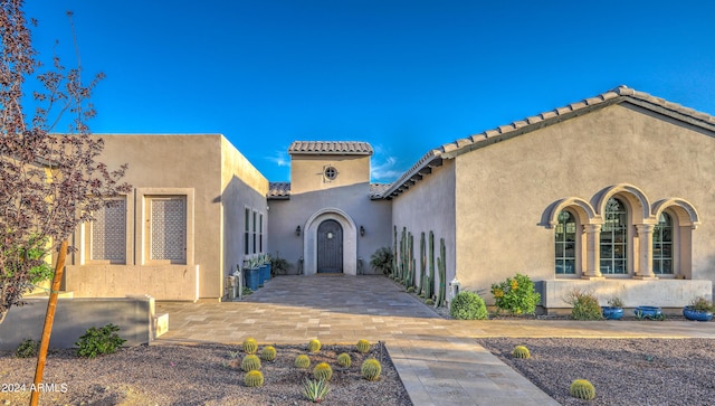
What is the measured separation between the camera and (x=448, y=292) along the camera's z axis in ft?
33.6

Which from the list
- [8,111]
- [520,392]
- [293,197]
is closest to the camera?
[8,111]

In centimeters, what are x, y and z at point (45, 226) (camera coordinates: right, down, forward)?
(-305, 23, 402)

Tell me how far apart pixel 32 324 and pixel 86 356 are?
48.8 inches

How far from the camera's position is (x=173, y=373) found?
572 cm

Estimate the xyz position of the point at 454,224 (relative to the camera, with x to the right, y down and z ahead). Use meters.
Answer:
(2.32, 0.51, 9.89)

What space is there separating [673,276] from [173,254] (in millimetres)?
13266

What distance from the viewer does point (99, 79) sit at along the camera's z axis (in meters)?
4.60

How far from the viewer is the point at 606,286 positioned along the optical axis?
9.72 metres

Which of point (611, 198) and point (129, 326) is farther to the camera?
point (611, 198)

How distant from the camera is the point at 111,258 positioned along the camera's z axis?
1174cm

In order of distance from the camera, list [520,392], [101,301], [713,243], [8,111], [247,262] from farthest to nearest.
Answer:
[247,262] → [713,243] → [101,301] → [520,392] → [8,111]

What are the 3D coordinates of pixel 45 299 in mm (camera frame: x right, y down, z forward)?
(-5441, 1674, 7164)

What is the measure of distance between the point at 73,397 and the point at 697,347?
9.64 meters

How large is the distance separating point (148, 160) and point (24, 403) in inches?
327

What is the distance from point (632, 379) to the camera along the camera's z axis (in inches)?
218

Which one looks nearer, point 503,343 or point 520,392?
point 520,392

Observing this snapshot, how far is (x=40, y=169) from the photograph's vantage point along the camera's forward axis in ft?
14.6

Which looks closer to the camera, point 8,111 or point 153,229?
point 8,111

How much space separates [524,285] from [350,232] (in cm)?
1162

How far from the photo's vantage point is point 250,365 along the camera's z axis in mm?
5738

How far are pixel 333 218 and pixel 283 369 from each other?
14538 mm

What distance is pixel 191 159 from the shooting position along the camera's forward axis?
39.2 ft
